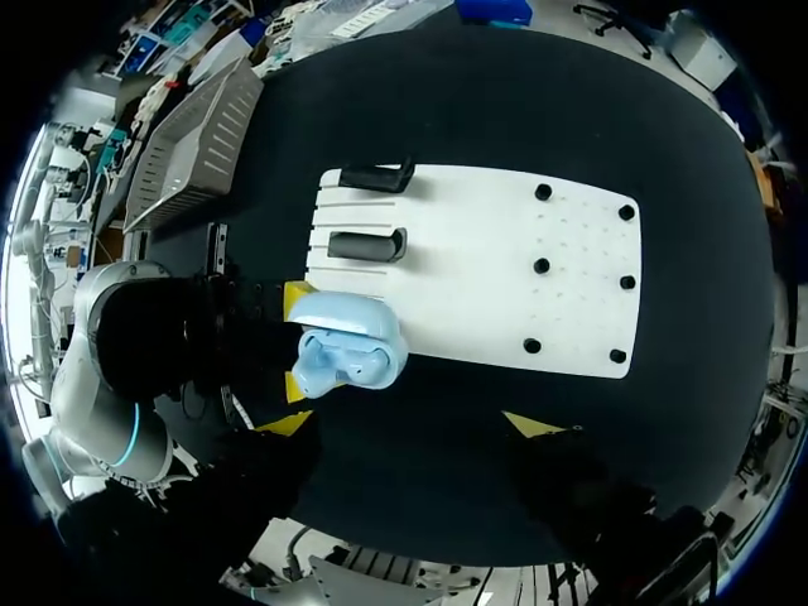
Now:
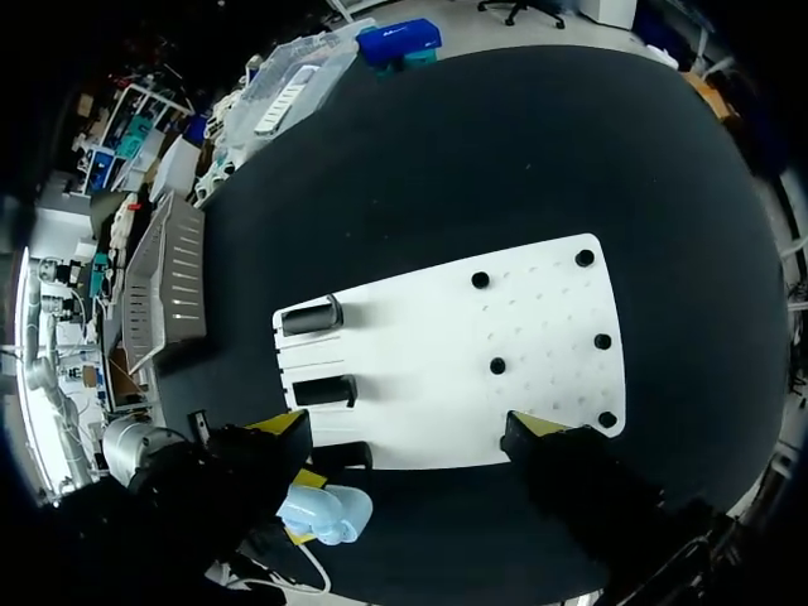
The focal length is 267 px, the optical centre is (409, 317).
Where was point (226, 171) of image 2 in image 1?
[284, 63]
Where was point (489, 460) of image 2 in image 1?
[509, 361]
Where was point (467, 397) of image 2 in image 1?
[506, 288]
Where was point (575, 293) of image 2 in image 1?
[613, 236]
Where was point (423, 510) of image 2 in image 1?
[420, 411]
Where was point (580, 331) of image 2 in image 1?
[611, 267]
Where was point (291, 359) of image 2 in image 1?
[328, 216]
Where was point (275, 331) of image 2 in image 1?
[320, 188]
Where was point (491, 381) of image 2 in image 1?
[532, 279]
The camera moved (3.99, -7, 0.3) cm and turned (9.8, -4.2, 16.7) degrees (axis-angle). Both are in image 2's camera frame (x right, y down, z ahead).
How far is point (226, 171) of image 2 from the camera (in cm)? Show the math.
In image 1: (284, 63)
Lens distortion: too large to triangulate
Depth by eye ≈ 57.2 cm
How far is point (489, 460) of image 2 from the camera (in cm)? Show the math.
In image 1: (509, 361)
Lens distortion: too large to triangulate
Depth by eye ≈ 17.8 cm
